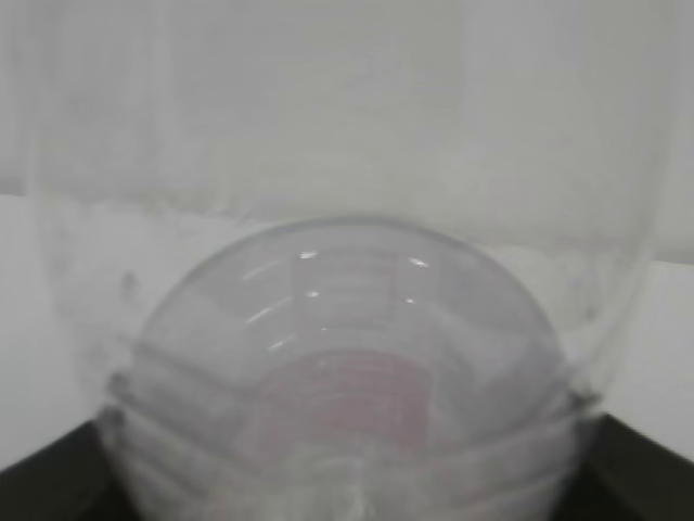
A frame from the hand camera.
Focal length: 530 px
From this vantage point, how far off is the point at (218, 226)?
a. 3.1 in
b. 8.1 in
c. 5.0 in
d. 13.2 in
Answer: d
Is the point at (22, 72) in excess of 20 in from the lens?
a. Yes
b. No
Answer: b
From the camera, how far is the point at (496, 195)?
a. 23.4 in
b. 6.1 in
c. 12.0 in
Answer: c
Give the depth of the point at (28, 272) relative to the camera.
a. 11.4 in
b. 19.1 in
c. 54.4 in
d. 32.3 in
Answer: a
